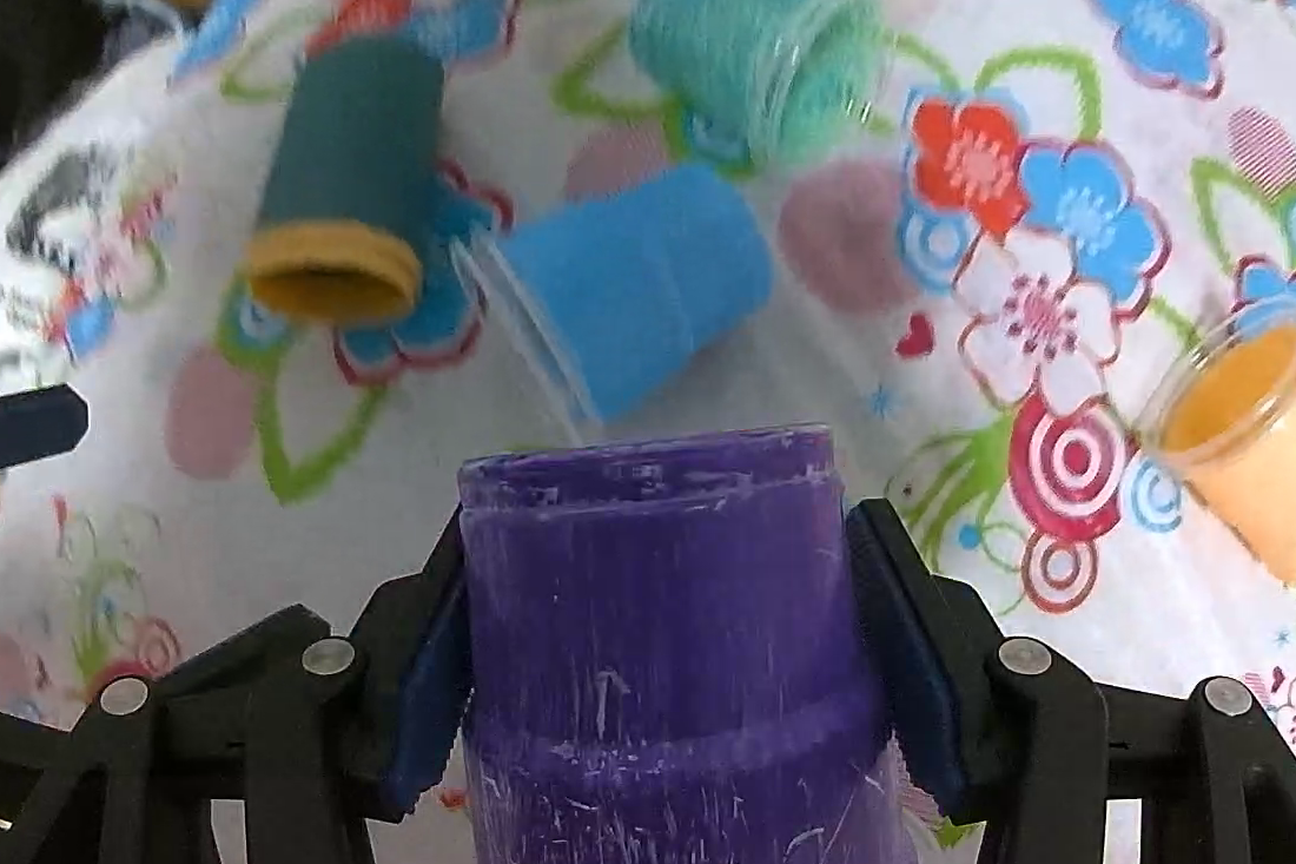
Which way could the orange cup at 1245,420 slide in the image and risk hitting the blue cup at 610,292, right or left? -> Left.
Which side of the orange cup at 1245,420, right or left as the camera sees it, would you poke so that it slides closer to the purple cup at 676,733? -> Right.
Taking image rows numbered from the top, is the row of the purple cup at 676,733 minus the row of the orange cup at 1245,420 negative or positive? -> Positive.
